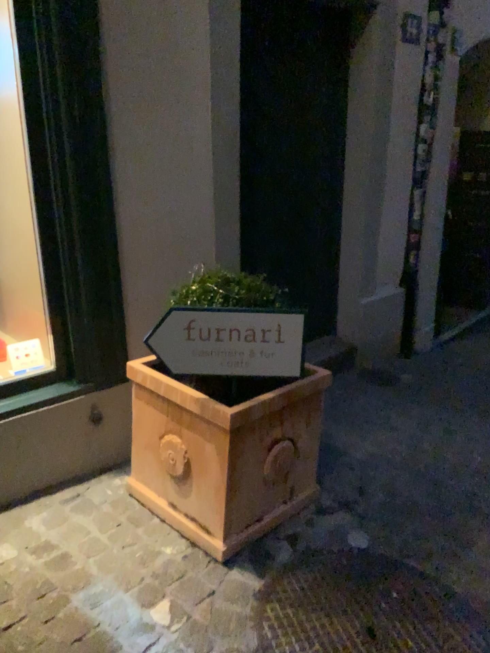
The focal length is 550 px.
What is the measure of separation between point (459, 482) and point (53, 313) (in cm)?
187

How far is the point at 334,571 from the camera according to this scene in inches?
72.0

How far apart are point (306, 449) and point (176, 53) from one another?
1673 millimetres

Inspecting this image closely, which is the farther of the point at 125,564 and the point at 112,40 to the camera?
the point at 112,40

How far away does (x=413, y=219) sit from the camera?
3850 mm

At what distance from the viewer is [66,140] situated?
200cm

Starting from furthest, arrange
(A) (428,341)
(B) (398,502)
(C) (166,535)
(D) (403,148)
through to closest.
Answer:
(A) (428,341) > (D) (403,148) > (B) (398,502) > (C) (166,535)

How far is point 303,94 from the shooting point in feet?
10.3

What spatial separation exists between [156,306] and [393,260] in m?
1.87

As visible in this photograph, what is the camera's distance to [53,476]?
2215 mm

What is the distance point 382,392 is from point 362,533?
143cm

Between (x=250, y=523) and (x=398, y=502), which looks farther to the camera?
(x=398, y=502)

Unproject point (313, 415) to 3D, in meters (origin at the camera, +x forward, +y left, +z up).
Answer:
(2.03, -0.26, -0.36)

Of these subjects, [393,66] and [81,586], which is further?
[393,66]

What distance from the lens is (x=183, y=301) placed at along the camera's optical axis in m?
1.80

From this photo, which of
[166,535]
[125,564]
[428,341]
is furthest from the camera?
[428,341]

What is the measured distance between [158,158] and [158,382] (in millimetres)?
977

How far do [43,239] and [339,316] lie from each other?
7.16ft

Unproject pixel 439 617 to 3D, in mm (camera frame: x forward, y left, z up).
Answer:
(1664, -595, -909)

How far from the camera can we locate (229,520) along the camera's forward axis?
188 cm

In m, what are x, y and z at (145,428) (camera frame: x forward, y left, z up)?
(2.07, 0.37, -0.42)

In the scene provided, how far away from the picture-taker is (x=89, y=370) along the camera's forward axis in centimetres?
225

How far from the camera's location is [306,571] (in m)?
1.82
